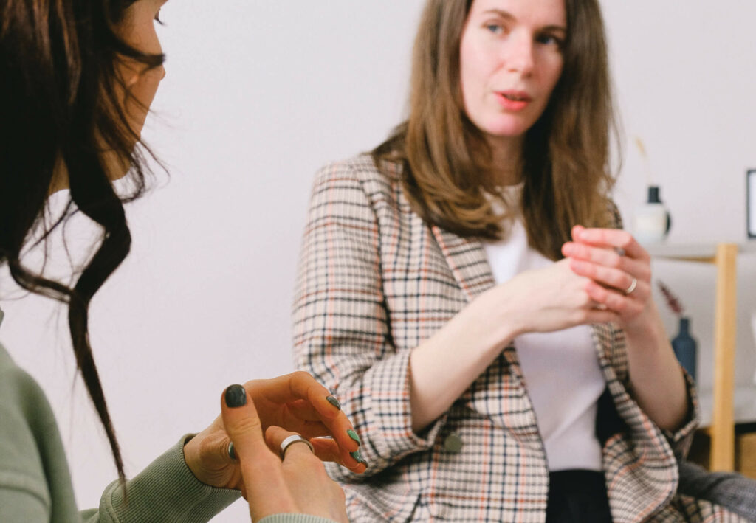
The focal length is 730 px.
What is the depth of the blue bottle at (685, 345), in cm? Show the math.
Edges: (678, 323), (696, 382)
Actual span ~ 14.4 cm
Span in the image = sqrt((696 - 678)**2 + (382 - 323)**2) = 62 px
Depth = focal length * actual span / span in the image = 730 * 14.4 / 62 = 169.5 cm
